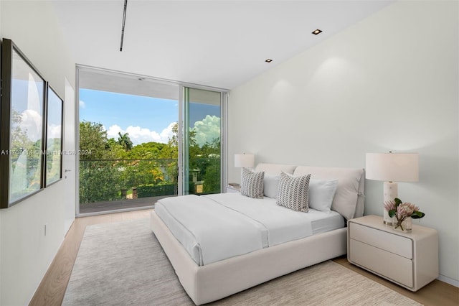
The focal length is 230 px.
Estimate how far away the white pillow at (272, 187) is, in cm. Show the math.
Edge pixels: (272, 174), (269, 197)
True size ≈ 36.4 cm
Size in pixels = √((272 − 269)² + (197 − 174)²) = 23 px
Distance = focal length × true size ÷ size in pixels = 230 × 36.4 ÷ 23 = 364.0 cm
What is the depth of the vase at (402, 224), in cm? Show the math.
Edge pixels: (392, 224), (412, 224)
True size ≈ 17.8 cm
Size in pixels = 412 − 392 = 20 px
Distance = focal length × true size ÷ size in pixels = 230 × 17.8 ÷ 20 = 204.7 cm
